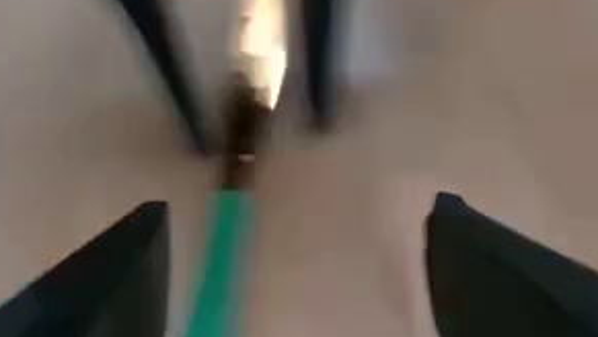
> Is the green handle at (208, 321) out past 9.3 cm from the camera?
Yes.
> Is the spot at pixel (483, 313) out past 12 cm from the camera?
No.
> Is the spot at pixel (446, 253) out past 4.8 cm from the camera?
Yes.
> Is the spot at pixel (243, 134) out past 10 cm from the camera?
Yes.
